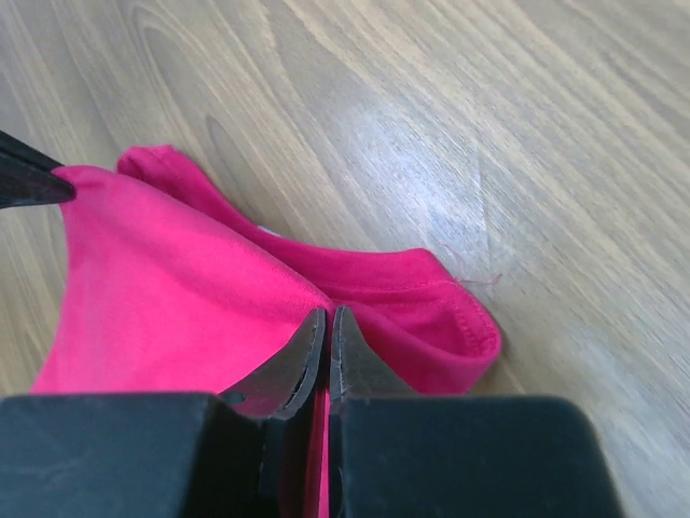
**Question:** Less than 33cm from the camera: is that where pixel (363,45) is? (Y/N)
**Answer:** Y

**Question:** Quick one: pixel (223,261) or pixel (312,395), which is farther out from the camera?
**Answer:** pixel (223,261)

**Question:** From where this photo was taken, how far away is pixel (654,49)?
**Answer:** 16.9cm

**Question:** Compute the depth of pixel (533,328) in camera coordinates.
**Answer:** 17.6cm

**Question:** How far is pixel (105,386) from me, looking through this camera?
**Answer:** 24.7cm

**Question:** Range to pixel (354,94)?
**Answer:** 22.3cm

**Question:** dist pixel (363,45) to pixel (533,328)?
**Answer:** 16.4cm

